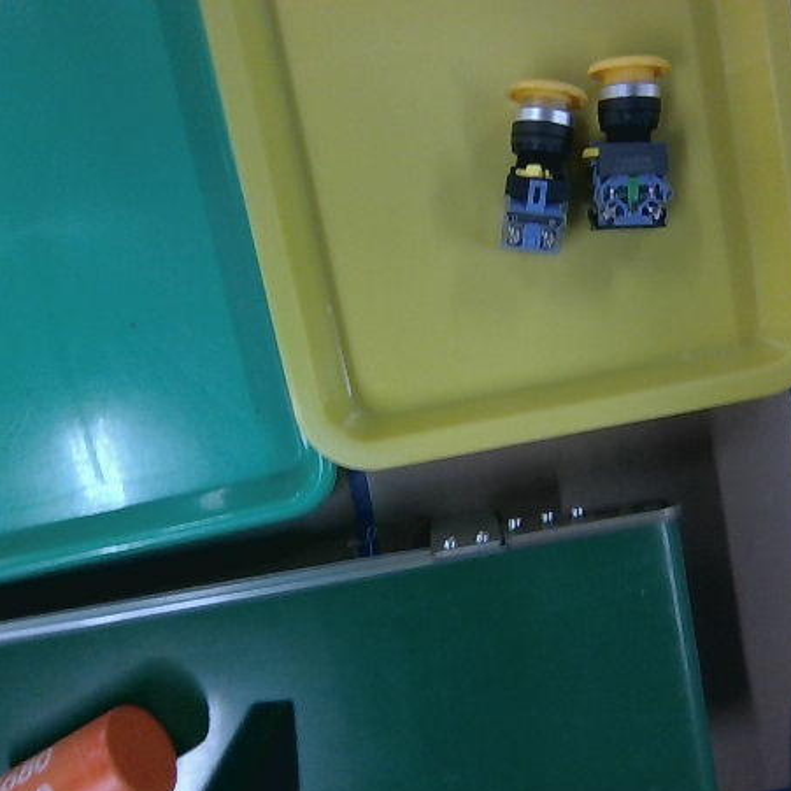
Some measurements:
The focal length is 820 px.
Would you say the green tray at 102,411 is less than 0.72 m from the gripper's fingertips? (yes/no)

yes

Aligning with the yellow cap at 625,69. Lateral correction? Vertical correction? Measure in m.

0.054 m to the right, then 0.193 m up

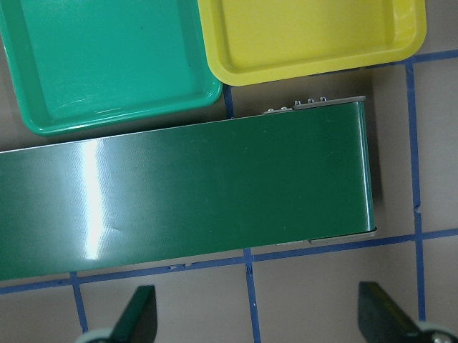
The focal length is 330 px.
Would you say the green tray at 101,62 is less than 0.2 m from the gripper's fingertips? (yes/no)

no

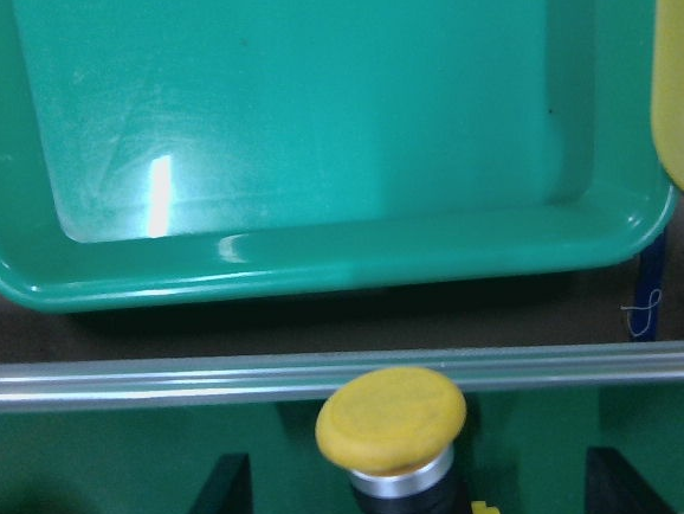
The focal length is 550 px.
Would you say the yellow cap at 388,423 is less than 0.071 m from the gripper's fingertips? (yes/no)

yes

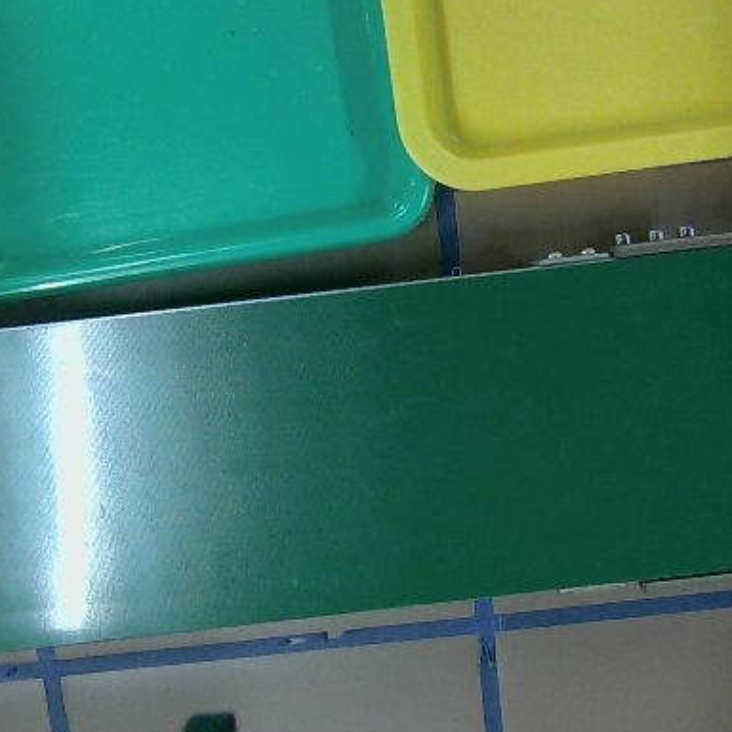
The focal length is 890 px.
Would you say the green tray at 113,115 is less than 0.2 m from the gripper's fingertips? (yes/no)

no

